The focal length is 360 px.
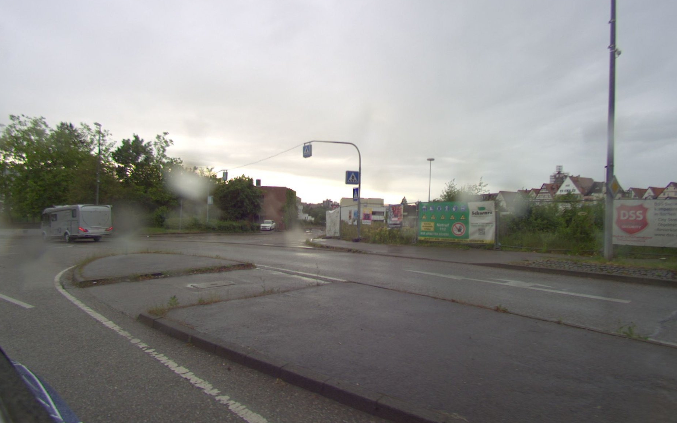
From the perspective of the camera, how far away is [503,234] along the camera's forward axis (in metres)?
16.7

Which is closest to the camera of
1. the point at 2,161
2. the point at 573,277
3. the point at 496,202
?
the point at 573,277

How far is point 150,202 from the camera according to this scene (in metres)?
44.4

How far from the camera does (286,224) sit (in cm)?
6451

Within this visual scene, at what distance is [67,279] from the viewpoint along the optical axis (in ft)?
30.3

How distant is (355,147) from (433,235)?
7.65 m

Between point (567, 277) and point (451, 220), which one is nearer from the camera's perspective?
point (567, 277)

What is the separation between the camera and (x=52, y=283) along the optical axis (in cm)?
883

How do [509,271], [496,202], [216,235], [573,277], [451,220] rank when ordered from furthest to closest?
[216,235]
[451,220]
[496,202]
[509,271]
[573,277]

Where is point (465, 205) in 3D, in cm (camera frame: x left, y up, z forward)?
(-539, 26, 1547)

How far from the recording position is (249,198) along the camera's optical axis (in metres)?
41.9

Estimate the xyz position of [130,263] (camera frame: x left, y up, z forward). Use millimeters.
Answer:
(6647, -1607, 11536)

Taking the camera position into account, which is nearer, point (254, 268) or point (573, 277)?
point (573, 277)

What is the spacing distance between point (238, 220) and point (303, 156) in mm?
20789

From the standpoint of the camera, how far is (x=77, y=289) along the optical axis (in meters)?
7.97

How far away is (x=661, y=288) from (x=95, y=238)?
29.4m

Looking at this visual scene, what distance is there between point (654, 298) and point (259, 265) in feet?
31.4

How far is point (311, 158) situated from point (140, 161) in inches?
1050

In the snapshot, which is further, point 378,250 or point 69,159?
point 69,159

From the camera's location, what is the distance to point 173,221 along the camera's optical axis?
3616 centimetres

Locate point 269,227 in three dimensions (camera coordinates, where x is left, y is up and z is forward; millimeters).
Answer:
(10615, -2373, 56148)

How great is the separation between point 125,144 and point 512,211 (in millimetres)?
40104

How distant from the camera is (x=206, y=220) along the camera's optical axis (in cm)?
3749
